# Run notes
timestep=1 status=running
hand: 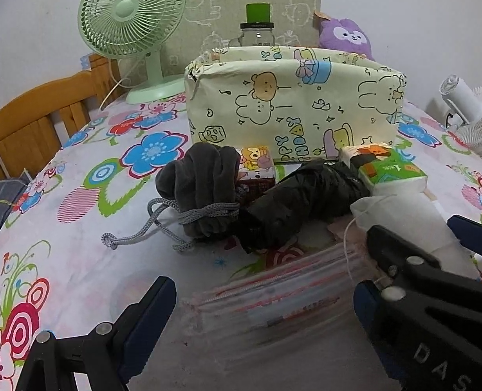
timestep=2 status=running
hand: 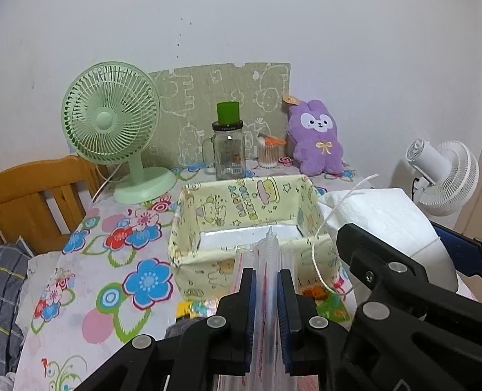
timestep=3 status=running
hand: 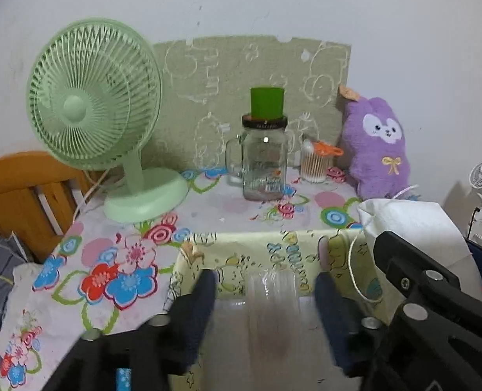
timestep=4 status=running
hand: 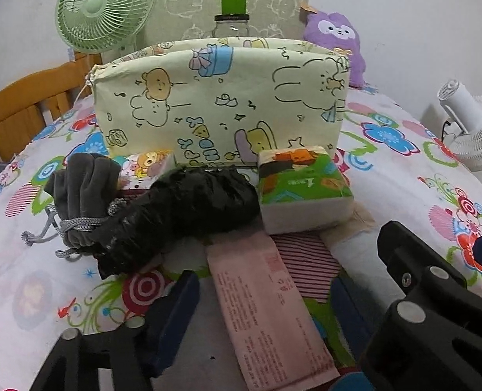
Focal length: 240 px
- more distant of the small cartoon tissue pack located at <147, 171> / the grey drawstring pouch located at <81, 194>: The small cartoon tissue pack
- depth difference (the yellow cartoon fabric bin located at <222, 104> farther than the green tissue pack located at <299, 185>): 2.5 centimeters
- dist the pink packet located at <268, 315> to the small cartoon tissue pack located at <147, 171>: 12.5 centimeters
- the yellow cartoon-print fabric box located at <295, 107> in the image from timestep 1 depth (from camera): 18.4 centimeters
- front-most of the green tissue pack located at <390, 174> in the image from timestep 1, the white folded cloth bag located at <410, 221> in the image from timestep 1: The white folded cloth bag
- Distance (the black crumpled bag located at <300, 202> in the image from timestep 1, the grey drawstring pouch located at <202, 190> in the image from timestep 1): 5.7 centimeters
